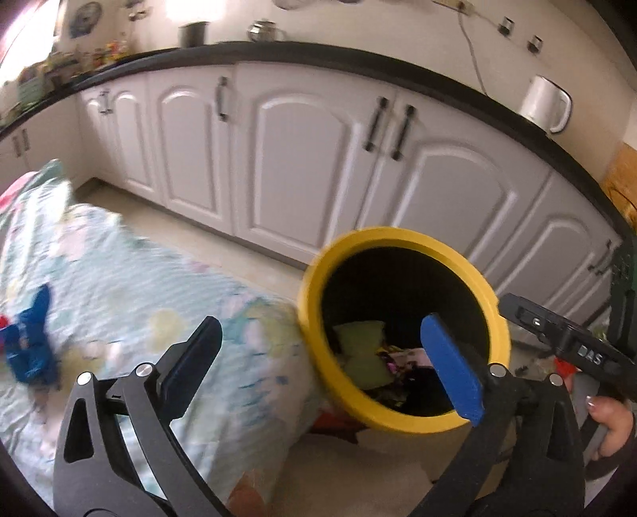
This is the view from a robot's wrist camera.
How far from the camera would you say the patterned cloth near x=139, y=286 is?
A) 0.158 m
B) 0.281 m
A
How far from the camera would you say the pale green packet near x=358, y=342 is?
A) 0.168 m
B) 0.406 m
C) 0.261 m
B
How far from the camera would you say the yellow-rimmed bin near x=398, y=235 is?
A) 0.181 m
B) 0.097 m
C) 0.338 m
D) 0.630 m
C
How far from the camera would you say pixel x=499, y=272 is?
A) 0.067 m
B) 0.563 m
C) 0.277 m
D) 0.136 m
B
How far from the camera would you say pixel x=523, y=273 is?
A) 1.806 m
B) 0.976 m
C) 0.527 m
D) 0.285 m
C
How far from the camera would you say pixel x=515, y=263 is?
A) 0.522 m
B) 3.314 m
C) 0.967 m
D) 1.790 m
A
